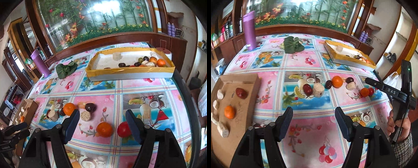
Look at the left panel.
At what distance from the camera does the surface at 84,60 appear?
42.4 cm

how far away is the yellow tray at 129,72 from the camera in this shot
20.9 cm

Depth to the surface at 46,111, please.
23.8 cm

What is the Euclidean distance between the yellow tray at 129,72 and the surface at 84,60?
30.1 cm

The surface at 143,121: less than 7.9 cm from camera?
no

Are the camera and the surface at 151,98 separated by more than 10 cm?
yes

